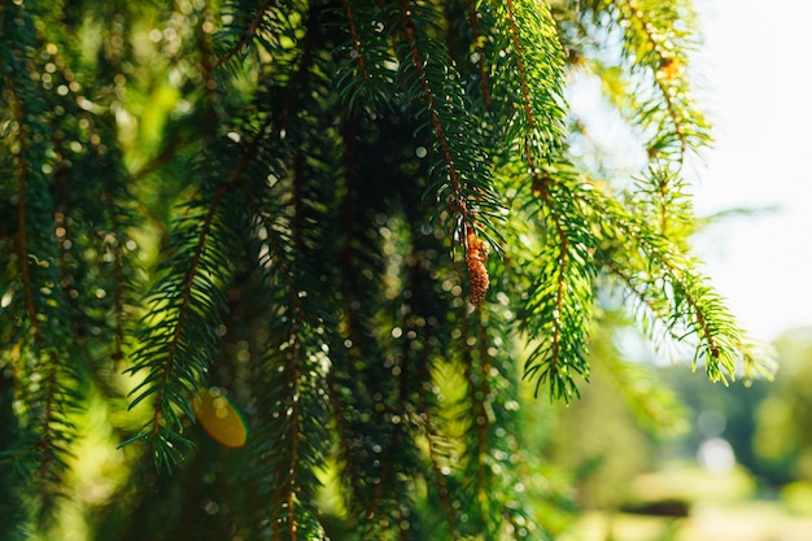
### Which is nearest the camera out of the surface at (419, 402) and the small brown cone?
The small brown cone.

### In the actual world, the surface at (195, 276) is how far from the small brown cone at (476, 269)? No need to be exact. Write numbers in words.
Eighteen centimetres.

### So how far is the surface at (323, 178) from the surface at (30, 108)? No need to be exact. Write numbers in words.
Eighteen centimetres.

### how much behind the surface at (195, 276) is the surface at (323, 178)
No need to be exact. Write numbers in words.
Eight centimetres.

